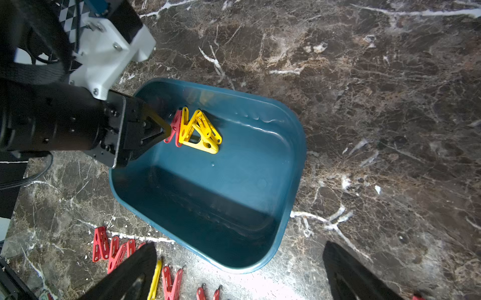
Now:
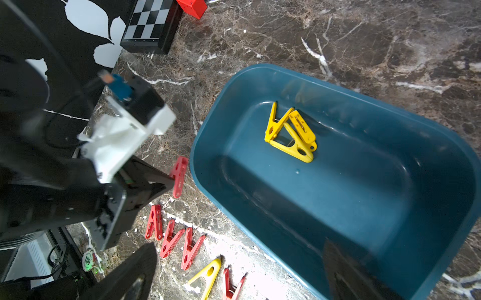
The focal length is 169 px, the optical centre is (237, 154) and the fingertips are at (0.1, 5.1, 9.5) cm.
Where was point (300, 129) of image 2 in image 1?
[202, 127]
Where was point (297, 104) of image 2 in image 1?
[201, 106]
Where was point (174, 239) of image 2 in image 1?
[118, 255]
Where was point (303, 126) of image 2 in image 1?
[204, 124]
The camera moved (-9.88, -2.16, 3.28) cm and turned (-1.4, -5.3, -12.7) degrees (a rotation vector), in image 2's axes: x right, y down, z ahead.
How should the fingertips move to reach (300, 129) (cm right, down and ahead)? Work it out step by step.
Match in image 1: (202, 127)
Lens distortion: small
Corrected for the turn = (202, 127) rotated by (1.4, 5.3, 12.7) degrees = (225, 118)
Parallax in x = 225 - 300 = -75 px
Pixels from centre = 225 - 237 = -12 px
Depth = (focal length * move right - pixels from centre * move ahead) / parallax = (169 * (-9.88) - (-12) * 3.28) / (-75) = (-1669.72 - (-39.36)) / (-75) = -1630.36 / (-75) = 21.7 cm
Right of the camera: about 8.0 cm
Down from the camera: about -2.9 cm
From the fingertips = (right, down, depth) - fingertips = (8.0, -2.9, 21.7) - (0.1, 5.1, 9.5) = (7.9, -8.0, 12.2) cm
Is that point where the fingertips would close? no
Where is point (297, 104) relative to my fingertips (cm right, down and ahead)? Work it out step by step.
Match in image 1: (201, 106)
Lens distortion: small
Corrected for the turn = (201, 106) rotated by (1.4, 5.3, 12.7) degrees = (228, 97)
Parallax in x = 228 - 297 = -69 px
Pixels from centre = 228 - 237 = -9 px
Depth = (focal length * move right - pixels from centre * move ahead) / parallax = (169 * (-9.88) - (-9) * 3.28) / (-69) = (-1669.72 - (-29.52)) / (-69) = -1640.2 / (-69) = 23.8 cm
Right of the camera: about 8.4 cm
Down from the camera: about -6.5 cm
From the fingertips = (right, down, depth) - fingertips = (8.4, -6.5, 23.8) - (0.1, 5.1, 9.5) = (8.3, -11.6, 14.3) cm
Is that point where the fingertips would close? no
